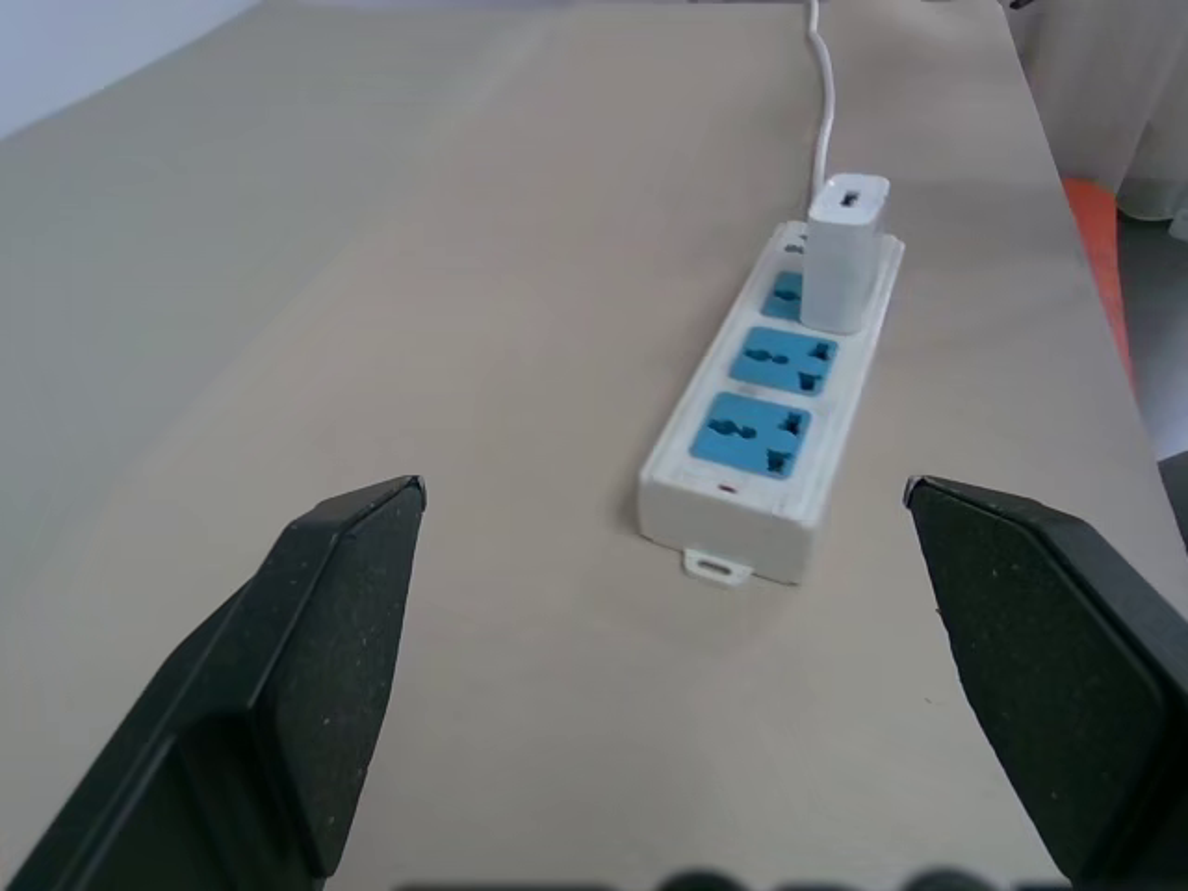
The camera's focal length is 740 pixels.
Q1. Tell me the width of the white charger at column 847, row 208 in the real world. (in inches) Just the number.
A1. 1.0

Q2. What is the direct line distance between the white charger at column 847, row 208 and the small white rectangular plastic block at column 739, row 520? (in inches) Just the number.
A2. 4.8

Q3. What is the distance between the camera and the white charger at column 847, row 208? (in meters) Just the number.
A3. 0.259

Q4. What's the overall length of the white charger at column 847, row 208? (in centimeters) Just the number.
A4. 6.0

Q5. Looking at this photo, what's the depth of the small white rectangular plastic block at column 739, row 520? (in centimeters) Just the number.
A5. 22.5

